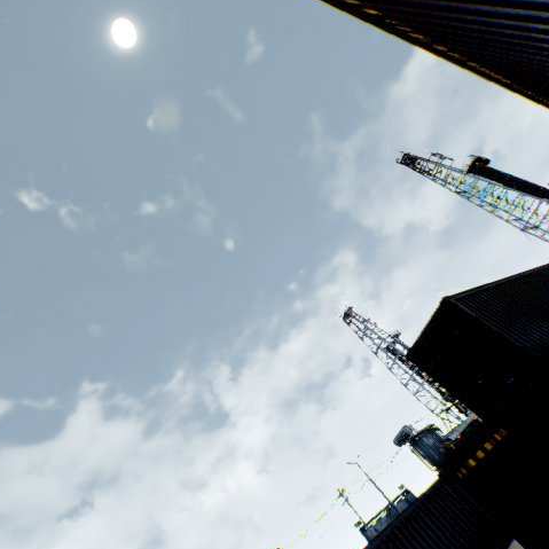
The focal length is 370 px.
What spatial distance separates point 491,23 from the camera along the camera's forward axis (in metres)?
2.99

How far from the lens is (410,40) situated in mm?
4739

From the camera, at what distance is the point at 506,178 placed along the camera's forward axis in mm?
48842

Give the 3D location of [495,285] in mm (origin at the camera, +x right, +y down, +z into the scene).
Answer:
(8155, 551, 14058)

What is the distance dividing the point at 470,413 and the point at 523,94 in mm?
58230

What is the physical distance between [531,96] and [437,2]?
227 inches

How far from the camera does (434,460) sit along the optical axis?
27.8 m

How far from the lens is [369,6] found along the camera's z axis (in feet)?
11.6

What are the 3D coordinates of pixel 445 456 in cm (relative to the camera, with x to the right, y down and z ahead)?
(1307, 1426, 2795)

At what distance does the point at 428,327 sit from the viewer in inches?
484

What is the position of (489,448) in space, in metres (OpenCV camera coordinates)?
(5.65, 4.67, 9.63)

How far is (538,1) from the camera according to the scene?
7.06 ft

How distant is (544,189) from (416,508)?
47654 mm

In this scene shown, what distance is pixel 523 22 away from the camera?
8.59 ft

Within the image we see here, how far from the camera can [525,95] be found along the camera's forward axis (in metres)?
7.27
